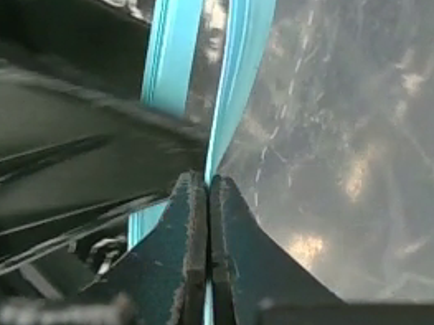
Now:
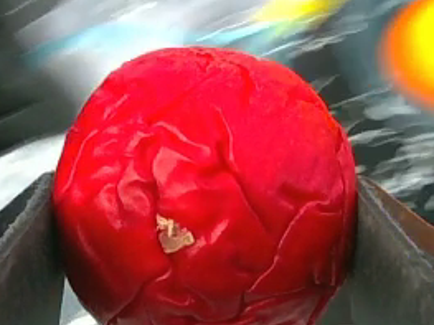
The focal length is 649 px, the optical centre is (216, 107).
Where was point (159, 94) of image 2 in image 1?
moved
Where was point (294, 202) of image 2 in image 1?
moved
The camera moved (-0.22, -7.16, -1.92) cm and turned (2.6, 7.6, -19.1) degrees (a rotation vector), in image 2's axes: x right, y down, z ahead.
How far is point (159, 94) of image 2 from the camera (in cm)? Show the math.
Same point in image 1: it moved, so can't triangulate
Depth ≈ 12.4 cm
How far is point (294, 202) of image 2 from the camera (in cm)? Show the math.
Same point in image 1: it moved, so can't triangulate
Depth ≈ 11.5 cm
